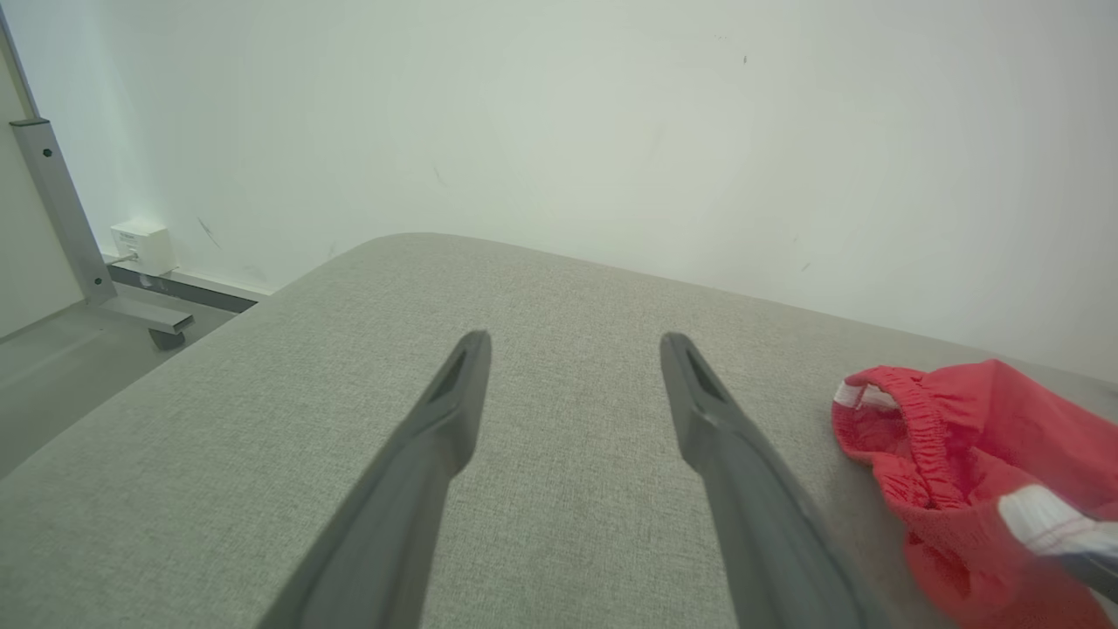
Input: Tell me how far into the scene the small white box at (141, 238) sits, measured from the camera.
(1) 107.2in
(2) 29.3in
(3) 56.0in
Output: 2
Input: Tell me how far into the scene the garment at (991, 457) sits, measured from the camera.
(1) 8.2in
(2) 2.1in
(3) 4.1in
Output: 1
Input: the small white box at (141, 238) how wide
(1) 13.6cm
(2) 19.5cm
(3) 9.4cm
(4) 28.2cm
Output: 3
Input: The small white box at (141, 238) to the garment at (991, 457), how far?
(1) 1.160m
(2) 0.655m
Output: 1
